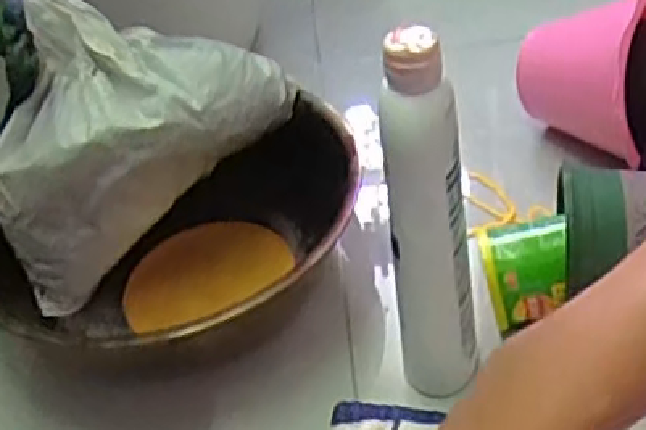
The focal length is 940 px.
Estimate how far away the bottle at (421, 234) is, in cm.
55.2
